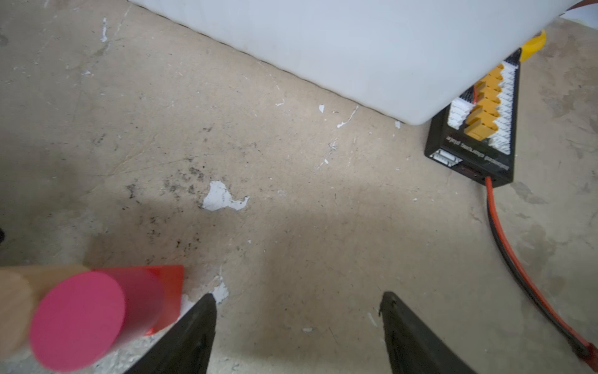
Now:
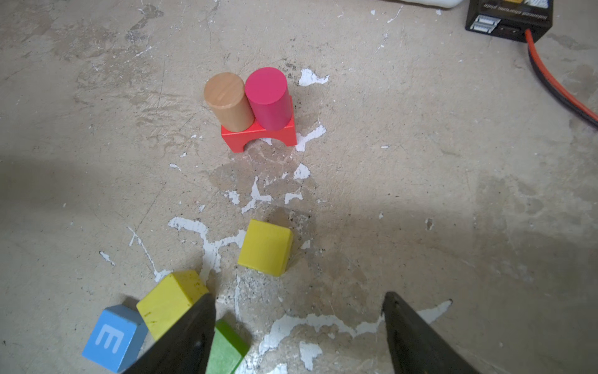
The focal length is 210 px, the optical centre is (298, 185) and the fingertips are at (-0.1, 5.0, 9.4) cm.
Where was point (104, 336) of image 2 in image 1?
out of view
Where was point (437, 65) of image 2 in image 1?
[388, 201]
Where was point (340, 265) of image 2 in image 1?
out of view
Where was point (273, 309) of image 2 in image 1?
out of view
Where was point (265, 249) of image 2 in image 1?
out of view
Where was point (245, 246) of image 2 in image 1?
out of view
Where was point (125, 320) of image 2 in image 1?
out of view
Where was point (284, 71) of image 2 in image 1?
[184, 181]
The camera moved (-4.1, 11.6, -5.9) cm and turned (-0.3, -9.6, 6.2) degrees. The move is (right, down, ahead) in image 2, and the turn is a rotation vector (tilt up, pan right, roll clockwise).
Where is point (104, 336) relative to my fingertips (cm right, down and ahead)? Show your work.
Same point in image 1: out of view, so can't triangulate
Depth ≈ 14.6 cm
Right of the camera ≈ -13.5 cm
Down from the camera ≈ 9.9 cm
From the fingertips = (right, down, depth) - fingertips = (-13.5, 9.9, 14.6) - (-0.1, 5.0, 9.4) = (-13.4, 4.9, 5.2) cm
Between the fingers? no
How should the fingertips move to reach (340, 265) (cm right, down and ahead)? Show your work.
Same point in image 1: out of view, so can't triangulate
Depth ≈ 16.4 cm
Right of the camera ≈ 3.3 cm
Down from the camera ≈ 5.9 cm
From the fingertips = (right, down, depth) - fingertips = (3.3, 5.9, 16.4) - (-0.1, 5.0, 9.4) = (3.4, 0.9, 7.0) cm
Between the fingers? no
